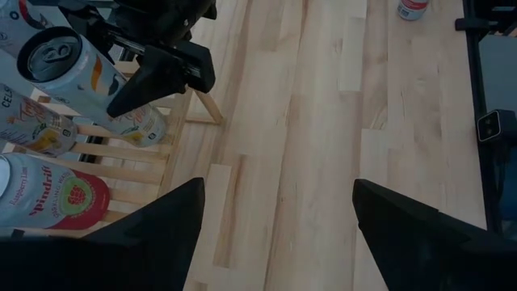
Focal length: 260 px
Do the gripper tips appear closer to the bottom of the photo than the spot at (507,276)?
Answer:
No.
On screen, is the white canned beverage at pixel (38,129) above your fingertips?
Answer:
Yes.
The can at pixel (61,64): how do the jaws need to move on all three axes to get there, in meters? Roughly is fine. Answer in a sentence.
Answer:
Relative to the jaws and in their own frame, the can at pixel (61,64) is 0.17 m to the left, 0.05 m up and 0.12 m forward.
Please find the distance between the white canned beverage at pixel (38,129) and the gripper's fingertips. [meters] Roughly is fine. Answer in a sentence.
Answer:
The gap between the jaw tips and the white canned beverage at pixel (38,129) is about 0.34 m.
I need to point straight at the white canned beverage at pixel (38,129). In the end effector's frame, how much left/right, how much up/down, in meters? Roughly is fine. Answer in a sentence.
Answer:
The in-plane displacement from the gripper axis to the white canned beverage at pixel (38,129) amounts to 0.27 m to the left and 0.03 m down.
